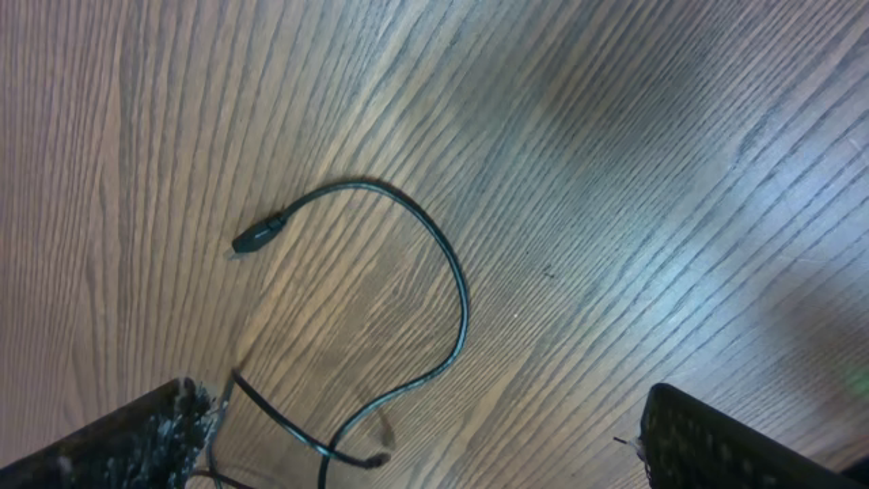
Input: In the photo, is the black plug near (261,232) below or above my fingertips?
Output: above
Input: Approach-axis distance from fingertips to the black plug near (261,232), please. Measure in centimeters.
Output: 17.6 cm
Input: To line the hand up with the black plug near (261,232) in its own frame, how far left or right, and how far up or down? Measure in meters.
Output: left: 0.105 m, down: 0.035 m
